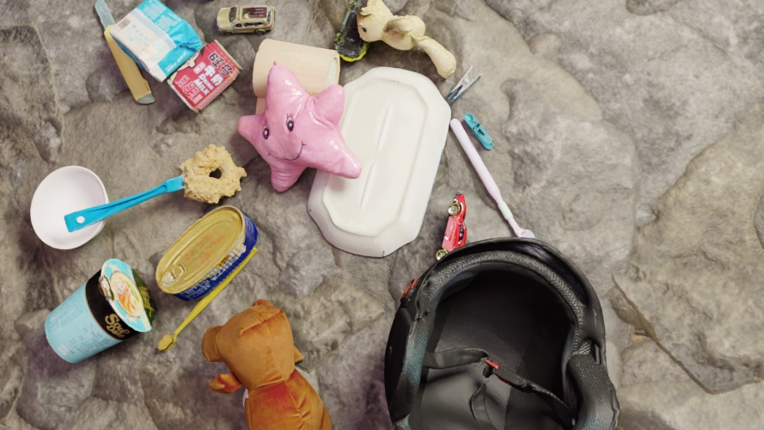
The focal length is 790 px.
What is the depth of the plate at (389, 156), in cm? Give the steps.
Edge pixels: (408, 70), (353, 254)
True size ≈ 25.9 cm
Size in the image = √((408 − 353)² + (254 − 70)²) = 192 px
Depth = focal length × true size / size in the image = 790 × 25.9 / 192 = 106.6 cm
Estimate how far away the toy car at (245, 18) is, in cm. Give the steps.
Edge pixels: (216, 20), (274, 19)
True size ≈ 8.7 cm
Size in the image = √((274 − 216)² + (20 − 19)²) = 58 px
Depth = focal length × true size / size in the image = 790 × 8.7 / 58 = 118.5 cm
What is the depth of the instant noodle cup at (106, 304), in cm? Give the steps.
Edge pixels: (45, 333), (146, 287)
True size ≈ 15.2 cm
Size in the image = √((146 − 45)² + (333 − 287)²) = 111 px
Depth = focal length × true size / size in the image = 790 × 15.2 / 111 = 108.2 cm
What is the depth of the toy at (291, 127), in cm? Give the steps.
Edge pixels: (277, 63), (277, 192)
True size ≈ 17.3 cm
Size in the image = 192 − 63 = 129 px
Depth = focal length × true size / size in the image = 790 × 17.3 / 129 = 105.9 cm
